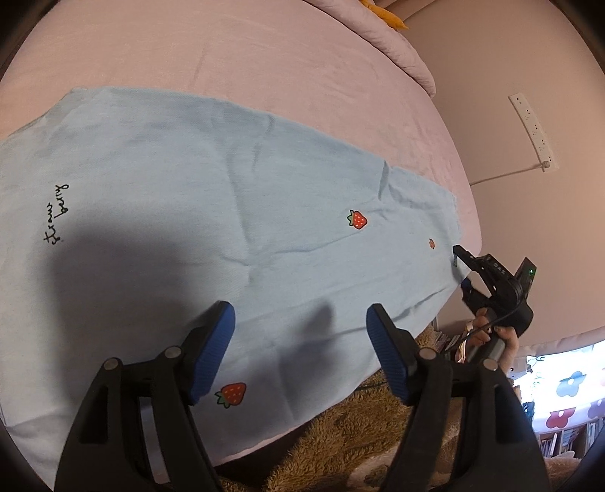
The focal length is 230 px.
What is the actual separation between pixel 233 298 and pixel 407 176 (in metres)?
0.23

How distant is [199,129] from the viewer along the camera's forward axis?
0.354 feet

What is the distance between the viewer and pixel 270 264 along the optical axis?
0.12 m

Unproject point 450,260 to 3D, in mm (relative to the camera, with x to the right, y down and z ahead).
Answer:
(225, 20, 305)

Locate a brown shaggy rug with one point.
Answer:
[359, 435]

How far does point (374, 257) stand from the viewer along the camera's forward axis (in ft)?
0.59

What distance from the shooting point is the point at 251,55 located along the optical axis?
15.0 cm

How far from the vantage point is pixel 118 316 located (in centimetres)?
6.9

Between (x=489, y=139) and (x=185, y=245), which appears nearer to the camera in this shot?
(x=185, y=245)

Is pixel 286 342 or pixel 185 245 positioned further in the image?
pixel 286 342

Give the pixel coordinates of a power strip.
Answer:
[533, 136]

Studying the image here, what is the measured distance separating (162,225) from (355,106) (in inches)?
9.44

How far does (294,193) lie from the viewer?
14.2cm

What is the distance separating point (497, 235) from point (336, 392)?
1.08 m

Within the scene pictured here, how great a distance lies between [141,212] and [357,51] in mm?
460

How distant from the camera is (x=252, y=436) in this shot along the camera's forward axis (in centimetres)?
8.9

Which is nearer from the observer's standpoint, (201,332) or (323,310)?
(201,332)

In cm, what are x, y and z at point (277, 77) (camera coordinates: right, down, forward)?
(-2.3, -14.8, 16.2)

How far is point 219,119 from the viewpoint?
0.12m

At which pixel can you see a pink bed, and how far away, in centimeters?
[264,61], 15.7 centimeters
